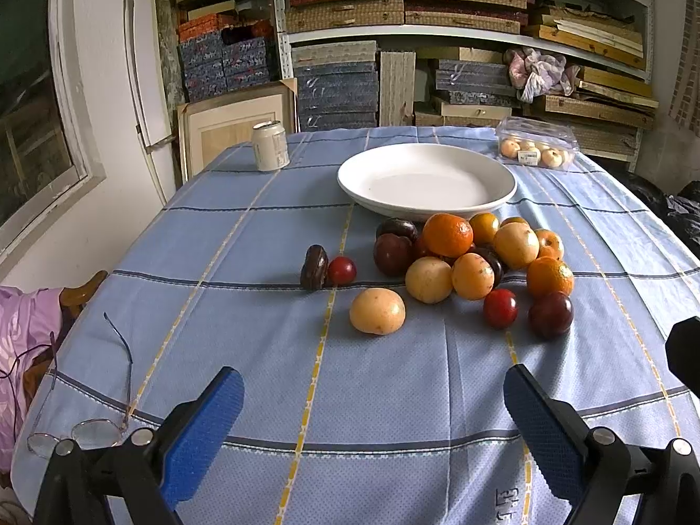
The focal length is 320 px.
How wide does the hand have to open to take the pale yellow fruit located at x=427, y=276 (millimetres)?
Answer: Around 41 millimetres, I'd say.
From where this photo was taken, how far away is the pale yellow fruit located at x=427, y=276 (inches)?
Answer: I'd say 10.9 inches.
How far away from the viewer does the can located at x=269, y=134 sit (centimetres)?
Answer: It's roughly 51.3 centimetres from the lens.
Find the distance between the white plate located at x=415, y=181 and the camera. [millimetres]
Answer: 476 millimetres, roughly.
